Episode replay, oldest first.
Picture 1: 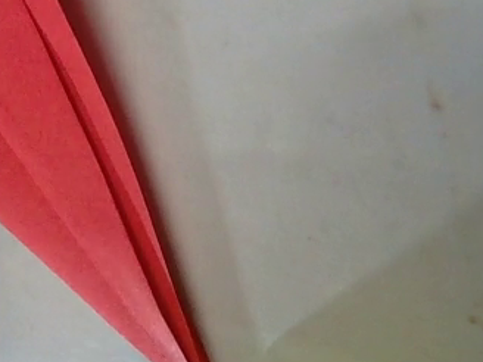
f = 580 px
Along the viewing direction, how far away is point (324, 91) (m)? 0.065 meters
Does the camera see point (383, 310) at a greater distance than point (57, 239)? no
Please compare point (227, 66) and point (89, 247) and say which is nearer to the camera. point (227, 66)
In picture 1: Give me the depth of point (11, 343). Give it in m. 0.141 meters
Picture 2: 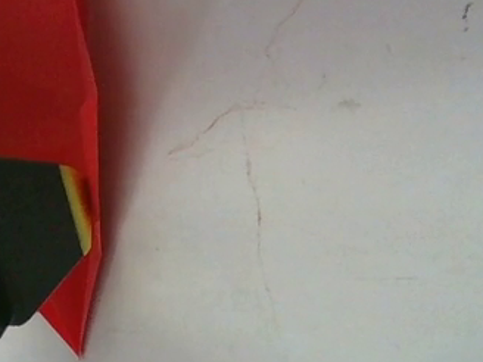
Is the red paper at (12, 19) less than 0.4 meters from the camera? yes
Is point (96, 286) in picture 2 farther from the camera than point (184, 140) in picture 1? yes
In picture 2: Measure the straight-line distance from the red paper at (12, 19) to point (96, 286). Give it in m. 0.119 meters
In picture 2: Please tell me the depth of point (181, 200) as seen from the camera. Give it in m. 0.207 meters
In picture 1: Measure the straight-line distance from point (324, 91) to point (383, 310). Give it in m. 0.027 meters
